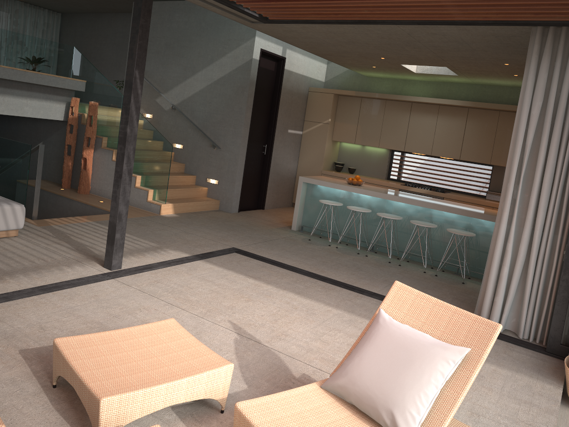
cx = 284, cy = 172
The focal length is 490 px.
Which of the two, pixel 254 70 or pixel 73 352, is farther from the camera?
pixel 254 70

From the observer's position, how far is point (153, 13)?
9925 millimetres

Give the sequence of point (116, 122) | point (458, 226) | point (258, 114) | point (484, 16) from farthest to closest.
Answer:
point (258, 114)
point (116, 122)
point (458, 226)
point (484, 16)

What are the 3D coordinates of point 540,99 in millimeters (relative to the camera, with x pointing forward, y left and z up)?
(4602, -2398, 684)

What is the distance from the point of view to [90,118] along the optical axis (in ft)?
28.2

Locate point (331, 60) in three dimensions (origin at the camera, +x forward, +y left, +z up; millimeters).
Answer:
(8729, -835, 1989)

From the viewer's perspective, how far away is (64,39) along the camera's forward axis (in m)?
16.0

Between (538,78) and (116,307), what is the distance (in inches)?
169

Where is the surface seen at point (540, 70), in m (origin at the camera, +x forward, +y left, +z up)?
(4.60, -2.40, 0.95)

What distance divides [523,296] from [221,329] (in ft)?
9.43

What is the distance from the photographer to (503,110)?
335 inches

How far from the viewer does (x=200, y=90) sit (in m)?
9.23

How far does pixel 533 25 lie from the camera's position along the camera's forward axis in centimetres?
453

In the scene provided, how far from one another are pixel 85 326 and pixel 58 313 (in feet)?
1.00

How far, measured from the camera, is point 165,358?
9.18ft

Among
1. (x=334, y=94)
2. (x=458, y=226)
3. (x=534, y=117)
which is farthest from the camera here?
(x=334, y=94)

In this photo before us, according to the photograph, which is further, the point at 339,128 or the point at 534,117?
the point at 339,128

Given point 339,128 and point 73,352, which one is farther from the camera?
point 339,128

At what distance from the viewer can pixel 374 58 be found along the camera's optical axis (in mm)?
7890

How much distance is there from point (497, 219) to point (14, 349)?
14.0 feet

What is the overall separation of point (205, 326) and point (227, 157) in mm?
5175

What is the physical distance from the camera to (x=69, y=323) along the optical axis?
3652 millimetres

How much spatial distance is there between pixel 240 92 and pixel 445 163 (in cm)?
420
